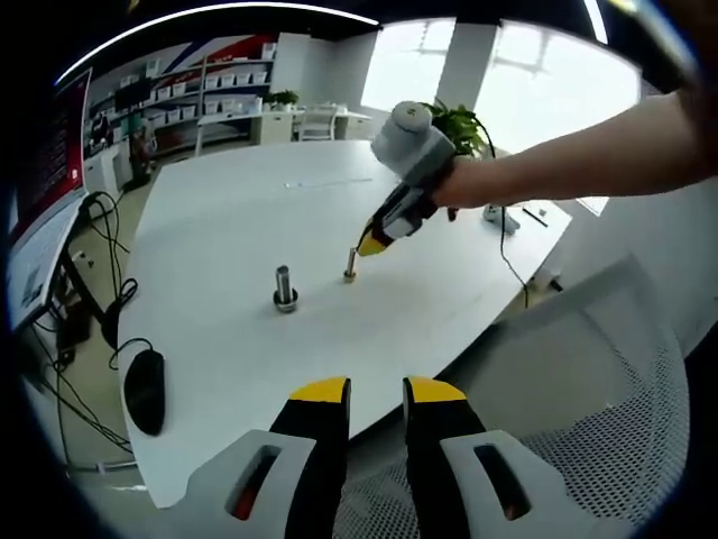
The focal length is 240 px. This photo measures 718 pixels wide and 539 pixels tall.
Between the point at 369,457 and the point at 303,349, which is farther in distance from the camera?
the point at 303,349

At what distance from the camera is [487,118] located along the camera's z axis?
2.119 m

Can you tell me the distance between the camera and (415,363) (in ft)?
0.975

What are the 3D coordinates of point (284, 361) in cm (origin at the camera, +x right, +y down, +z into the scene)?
(-11.0, 11.0, 26.4)

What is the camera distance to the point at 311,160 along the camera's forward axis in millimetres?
838

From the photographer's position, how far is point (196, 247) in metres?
0.370

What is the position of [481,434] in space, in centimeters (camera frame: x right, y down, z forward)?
(3.5, 5.2, 5.7)

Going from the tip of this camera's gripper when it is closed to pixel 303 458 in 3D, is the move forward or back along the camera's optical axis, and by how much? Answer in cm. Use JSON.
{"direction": "back", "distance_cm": 7.5}

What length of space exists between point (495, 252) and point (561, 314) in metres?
0.335

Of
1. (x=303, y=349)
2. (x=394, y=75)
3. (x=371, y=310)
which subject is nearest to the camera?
(x=303, y=349)

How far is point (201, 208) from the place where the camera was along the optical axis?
0.471 m

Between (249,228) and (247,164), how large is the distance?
18.29 inches

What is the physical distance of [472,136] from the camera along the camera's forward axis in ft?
2.932

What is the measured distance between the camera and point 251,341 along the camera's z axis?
0.886 ft

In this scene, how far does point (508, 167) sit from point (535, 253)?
0.599m

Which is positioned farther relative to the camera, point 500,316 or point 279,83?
point 279,83

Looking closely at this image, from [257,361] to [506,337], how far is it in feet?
1.209

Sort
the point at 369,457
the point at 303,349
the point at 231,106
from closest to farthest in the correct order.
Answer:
the point at 369,457
the point at 303,349
the point at 231,106

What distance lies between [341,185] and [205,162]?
63.4 centimetres

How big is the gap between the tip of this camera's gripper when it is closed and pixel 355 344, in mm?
187

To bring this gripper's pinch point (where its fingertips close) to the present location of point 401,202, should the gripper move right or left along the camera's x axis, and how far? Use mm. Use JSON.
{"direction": "right", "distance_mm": 34}

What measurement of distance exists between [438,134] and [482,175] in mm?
60

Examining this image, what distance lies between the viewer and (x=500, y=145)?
2.142 m

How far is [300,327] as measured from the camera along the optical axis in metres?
0.305

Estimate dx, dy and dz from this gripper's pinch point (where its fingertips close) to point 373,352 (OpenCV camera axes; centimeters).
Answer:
(0.2, 5.5, 17.5)

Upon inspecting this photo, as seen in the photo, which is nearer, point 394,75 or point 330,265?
point 330,265

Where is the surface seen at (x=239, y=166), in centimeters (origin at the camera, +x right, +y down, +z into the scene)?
(-48.7, -38.3, 70.3)
